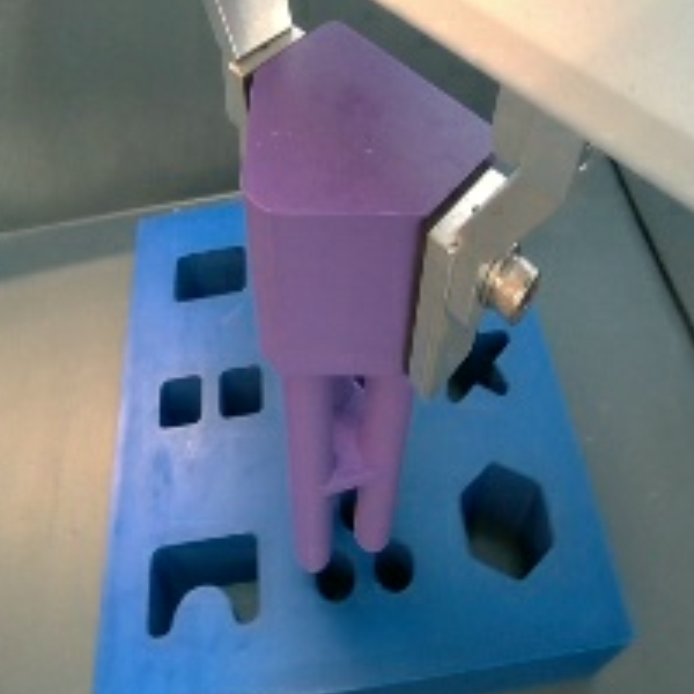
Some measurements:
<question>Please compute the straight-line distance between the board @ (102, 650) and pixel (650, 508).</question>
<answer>11.3 inches.</answer>
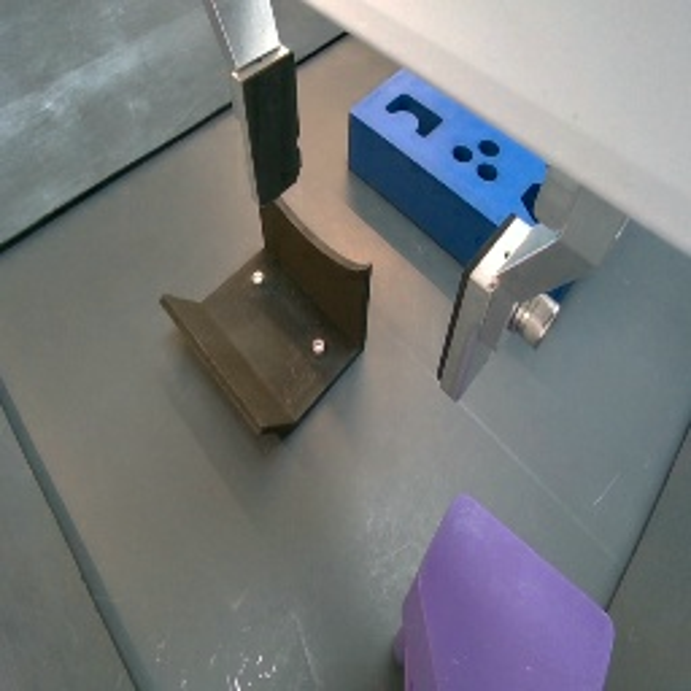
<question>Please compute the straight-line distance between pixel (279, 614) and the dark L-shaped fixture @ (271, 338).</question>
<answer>6.0 inches.</answer>
